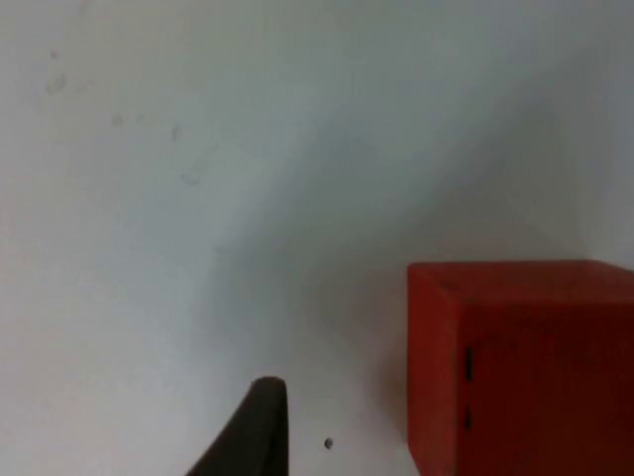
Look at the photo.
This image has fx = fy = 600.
I'm trying to figure out how much farther back the surface at 369,313 is than the red block located at 520,368. Any idea? I need it in inches. Leave out the unit.

1.8

Need depth of the surface at 290,409 from the camera. I need it in inches. Leave out the unit.

6.2

So is the surface at 360,200 further from the camera than 10 inches, would you say? Yes or no?

no

Compute the norm of the vector from the red block located at 520,368 to the surface at 360,200. I need it in inches. Leave out the unit.

2.4

Looking at this photo, what's the depth of the surface at 198,136? I need it in inches. Leave out the unit.

5.9

